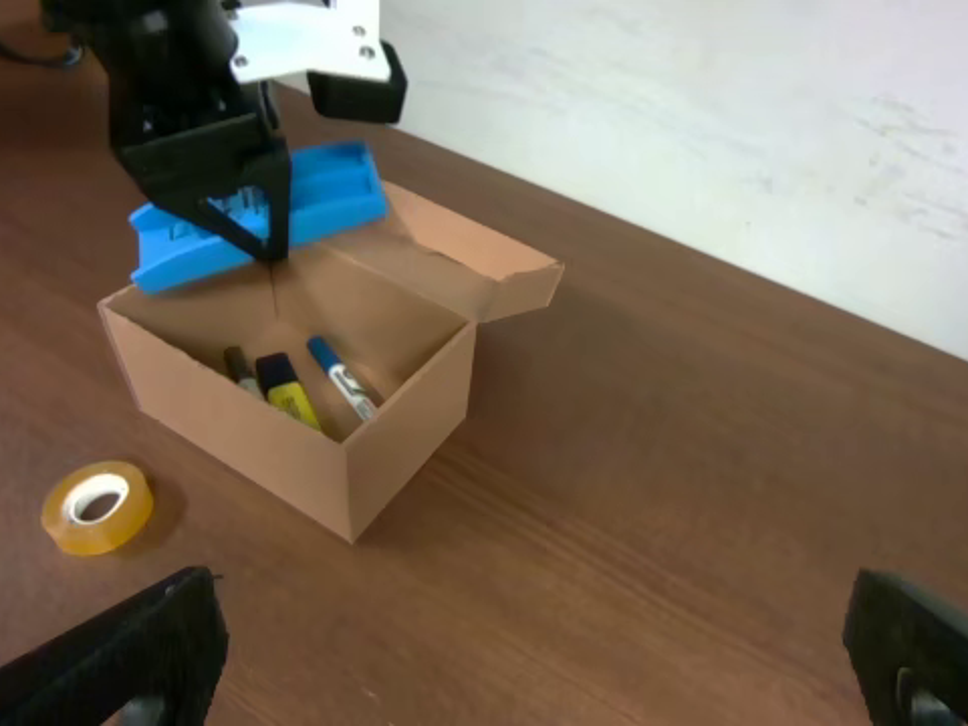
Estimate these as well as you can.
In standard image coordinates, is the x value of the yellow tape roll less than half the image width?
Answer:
yes
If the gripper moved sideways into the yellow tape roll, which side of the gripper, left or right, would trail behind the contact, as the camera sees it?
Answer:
right
